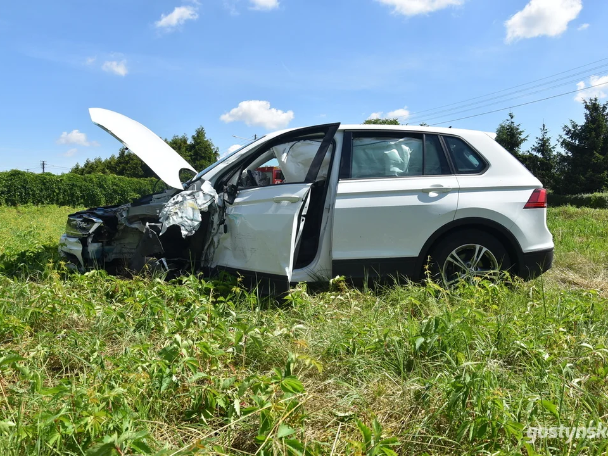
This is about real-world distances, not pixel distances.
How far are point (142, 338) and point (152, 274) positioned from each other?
3.85ft

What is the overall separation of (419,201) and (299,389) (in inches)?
91.5

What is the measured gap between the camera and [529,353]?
227cm

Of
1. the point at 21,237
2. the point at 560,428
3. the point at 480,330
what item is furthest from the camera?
the point at 21,237

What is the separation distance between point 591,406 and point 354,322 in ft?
4.53

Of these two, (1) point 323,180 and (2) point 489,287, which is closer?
(2) point 489,287

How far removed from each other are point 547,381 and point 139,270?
3.33m

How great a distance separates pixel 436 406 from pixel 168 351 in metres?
1.33

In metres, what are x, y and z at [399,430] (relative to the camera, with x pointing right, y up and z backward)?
(0.42, -0.89, -1.86)

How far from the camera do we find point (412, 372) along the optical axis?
2288 mm

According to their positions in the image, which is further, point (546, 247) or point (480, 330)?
point (546, 247)

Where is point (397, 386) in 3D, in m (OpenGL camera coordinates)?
(0.48, -0.81, -2.17)

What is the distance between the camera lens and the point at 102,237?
4.27m

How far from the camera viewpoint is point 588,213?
10.1 metres

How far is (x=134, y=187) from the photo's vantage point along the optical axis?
2806 centimetres

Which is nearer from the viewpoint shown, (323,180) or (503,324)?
(503,324)

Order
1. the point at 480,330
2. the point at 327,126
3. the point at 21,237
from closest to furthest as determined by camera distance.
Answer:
the point at 480,330 < the point at 327,126 < the point at 21,237

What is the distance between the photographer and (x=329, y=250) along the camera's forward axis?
3.72 metres

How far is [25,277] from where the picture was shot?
4421mm

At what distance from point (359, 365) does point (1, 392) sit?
5.94ft

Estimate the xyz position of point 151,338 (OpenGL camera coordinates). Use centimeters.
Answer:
(-101, -73, -284)

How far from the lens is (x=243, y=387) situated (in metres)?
1.87

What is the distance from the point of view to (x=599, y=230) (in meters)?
7.26
